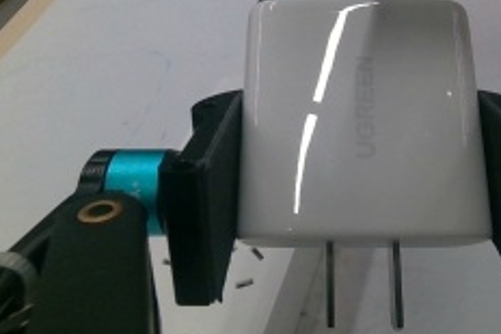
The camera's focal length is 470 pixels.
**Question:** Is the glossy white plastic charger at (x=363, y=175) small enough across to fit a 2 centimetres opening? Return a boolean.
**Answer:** False

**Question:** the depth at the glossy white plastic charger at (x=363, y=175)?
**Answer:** Approximately 7.9 centimetres.

